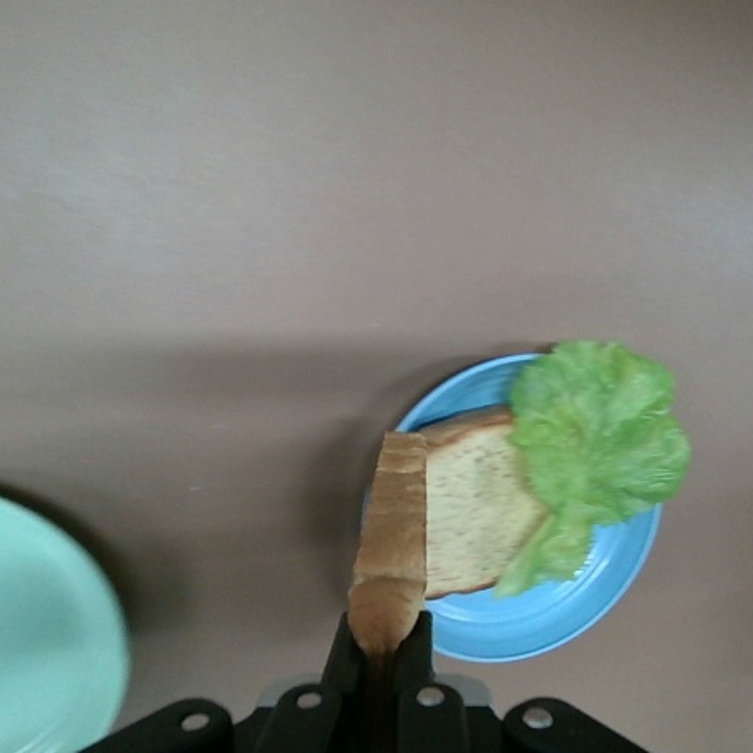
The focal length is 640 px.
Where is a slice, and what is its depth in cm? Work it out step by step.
Pixel: (483, 513)
Opposite edges: (481, 411), (488, 586)
Apparent size = sqrt((488 - 481)**2 + (586 - 411)**2) = 175 px
Physical size ~ 11.0 cm
Distance = focal length * physical size / apparent size = 640 * 11.0 / 175 = 40.2 cm
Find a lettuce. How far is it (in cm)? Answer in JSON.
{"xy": [602, 443], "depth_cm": 38.6}
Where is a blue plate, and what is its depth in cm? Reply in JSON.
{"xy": [483, 629], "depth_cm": 41.6}
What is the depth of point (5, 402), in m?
0.317
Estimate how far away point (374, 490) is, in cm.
19.2
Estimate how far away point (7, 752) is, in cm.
34.4
